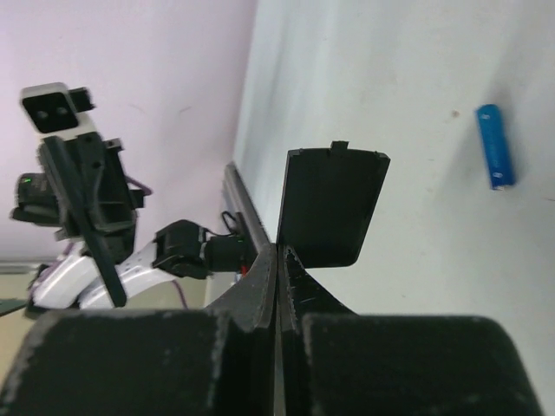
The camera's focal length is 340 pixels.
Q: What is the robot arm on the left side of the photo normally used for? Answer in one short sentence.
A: It is used to grip and move objects.
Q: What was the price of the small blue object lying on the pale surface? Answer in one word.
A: Unknown
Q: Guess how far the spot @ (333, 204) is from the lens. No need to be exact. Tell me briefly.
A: I'd estimate 13cm.
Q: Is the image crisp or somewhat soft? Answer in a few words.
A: Somewhat soft and slightly blurry
